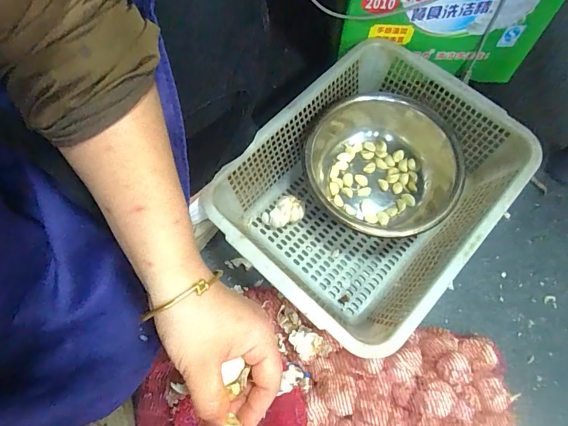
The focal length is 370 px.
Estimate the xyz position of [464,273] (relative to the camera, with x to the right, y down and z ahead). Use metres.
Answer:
(0.324, 0.108, 0.665)

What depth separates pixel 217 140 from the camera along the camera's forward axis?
1.765 feet

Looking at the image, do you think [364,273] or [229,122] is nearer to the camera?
[229,122]

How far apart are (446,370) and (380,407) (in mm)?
106

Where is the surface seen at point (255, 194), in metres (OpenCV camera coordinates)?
(-0.054, -0.035, 0.689)

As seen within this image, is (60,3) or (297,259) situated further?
(297,259)

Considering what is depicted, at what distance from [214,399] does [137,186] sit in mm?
155

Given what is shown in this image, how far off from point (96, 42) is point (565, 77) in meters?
1.031

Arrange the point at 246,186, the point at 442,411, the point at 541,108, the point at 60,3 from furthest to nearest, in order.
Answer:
the point at 541,108
the point at 246,186
the point at 442,411
the point at 60,3

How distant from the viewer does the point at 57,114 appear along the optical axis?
0.247m

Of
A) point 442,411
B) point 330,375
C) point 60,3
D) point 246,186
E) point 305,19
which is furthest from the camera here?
point 305,19

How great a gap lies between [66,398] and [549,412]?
68.4 cm

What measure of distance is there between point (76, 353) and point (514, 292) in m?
0.681

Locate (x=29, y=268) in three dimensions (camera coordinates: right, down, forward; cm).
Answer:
(-23.2, 5.0, 33.7)

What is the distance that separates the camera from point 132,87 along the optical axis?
0.824 ft

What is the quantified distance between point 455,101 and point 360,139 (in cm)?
18.1

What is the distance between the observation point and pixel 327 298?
0.653 meters

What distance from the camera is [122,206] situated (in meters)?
0.260

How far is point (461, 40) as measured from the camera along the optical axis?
0.705 m

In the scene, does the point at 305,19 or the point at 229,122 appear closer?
the point at 229,122

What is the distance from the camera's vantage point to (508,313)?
0.643 metres

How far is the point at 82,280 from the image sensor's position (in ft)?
1.297

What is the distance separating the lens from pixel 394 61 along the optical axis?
698 millimetres
